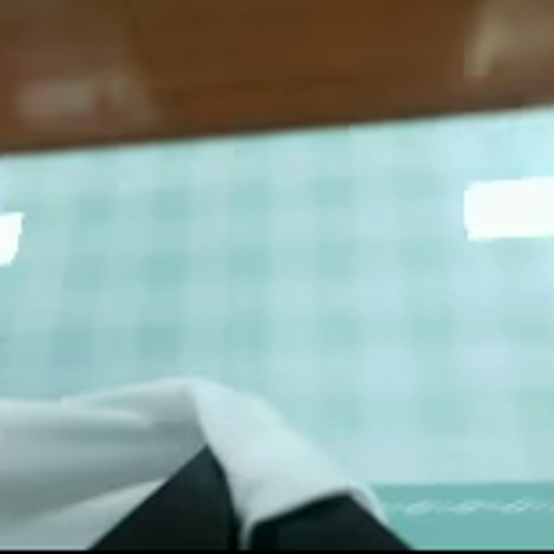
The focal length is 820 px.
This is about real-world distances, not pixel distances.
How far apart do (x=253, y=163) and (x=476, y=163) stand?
0.713ft

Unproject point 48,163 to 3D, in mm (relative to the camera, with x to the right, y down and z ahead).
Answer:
(-244, -121, 873)

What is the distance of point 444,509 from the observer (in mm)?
616

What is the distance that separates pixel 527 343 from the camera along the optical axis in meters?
0.687

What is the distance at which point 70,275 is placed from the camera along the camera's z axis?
2.582ft

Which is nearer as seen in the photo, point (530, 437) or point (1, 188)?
point (530, 437)

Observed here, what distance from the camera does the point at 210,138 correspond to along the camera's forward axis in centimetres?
86.7

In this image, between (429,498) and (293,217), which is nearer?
(429,498)

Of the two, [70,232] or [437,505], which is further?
[70,232]

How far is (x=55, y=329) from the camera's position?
2.472 feet

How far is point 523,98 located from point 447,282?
0.225 metres

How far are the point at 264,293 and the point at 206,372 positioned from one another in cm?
9.3

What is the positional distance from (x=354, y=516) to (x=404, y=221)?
25.46 inches

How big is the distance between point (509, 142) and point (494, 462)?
0.329 metres

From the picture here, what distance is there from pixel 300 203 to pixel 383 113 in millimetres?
133

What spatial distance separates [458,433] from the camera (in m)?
0.648

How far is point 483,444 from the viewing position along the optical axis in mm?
641

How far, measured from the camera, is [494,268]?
0.732 m

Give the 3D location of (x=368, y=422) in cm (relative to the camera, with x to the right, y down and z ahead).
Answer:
(7.3, 11.7, 66.3)

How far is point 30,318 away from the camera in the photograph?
76.4 centimetres

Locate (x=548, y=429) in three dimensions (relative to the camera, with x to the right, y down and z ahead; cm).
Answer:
(20.8, 11.8, 64.2)
